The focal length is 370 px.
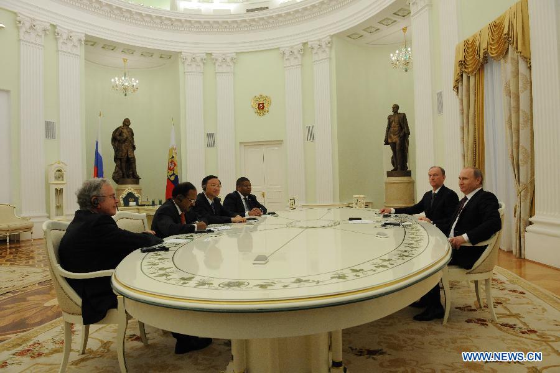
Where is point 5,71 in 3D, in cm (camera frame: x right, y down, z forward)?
(-657, -275, 876)

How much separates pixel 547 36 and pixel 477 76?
5.64 ft

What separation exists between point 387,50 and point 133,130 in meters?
8.78

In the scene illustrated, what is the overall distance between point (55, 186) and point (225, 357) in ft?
28.3

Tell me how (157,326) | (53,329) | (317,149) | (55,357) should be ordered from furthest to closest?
(317,149) > (53,329) > (55,357) > (157,326)

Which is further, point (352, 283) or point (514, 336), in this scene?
point (514, 336)

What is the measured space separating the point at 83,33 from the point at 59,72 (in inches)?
52.9

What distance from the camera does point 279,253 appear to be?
2.25 m

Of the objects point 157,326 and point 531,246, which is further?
point 531,246

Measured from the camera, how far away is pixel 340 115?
427 inches

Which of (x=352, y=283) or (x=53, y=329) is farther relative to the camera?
(x=53, y=329)

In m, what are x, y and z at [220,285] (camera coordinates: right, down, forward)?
(-0.26, 0.43, 1.58)

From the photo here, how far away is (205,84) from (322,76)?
3694mm

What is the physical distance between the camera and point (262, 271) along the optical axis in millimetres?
1793

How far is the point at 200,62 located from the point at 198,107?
145cm

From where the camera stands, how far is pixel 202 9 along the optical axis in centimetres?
1195

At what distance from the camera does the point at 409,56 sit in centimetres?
938

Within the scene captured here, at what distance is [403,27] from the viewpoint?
10281 mm

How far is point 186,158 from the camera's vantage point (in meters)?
11.5

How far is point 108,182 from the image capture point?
8.41ft

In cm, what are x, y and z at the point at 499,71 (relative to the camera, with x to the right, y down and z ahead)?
(359, -188, 600)

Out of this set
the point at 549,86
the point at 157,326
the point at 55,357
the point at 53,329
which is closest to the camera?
the point at 157,326

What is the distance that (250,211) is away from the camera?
16.9ft
